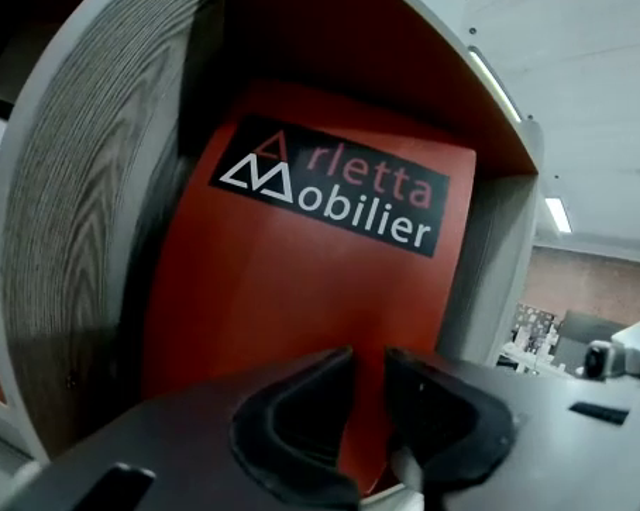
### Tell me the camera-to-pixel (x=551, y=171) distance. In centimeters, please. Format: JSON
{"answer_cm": 160.8}

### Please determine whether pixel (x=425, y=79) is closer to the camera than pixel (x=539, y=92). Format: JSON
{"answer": true}

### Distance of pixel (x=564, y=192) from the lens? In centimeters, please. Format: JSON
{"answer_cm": 175.0}

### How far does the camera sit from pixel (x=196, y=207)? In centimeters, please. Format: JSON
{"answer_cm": 13.4}

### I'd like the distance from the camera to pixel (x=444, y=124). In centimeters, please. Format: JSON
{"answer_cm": 11.7}

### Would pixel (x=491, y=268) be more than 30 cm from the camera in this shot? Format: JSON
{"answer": false}

